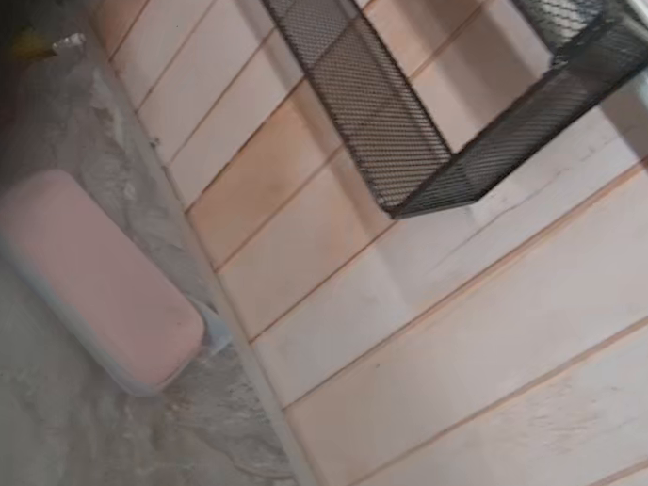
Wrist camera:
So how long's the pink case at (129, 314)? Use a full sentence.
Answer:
Measured along its longest side, the pink case at (129, 314) is about 169 millimeters.
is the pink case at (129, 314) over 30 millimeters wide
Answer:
Yes.
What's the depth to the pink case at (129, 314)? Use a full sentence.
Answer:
Measured from the camera, the pink case at (129, 314) is 448 millimeters away.
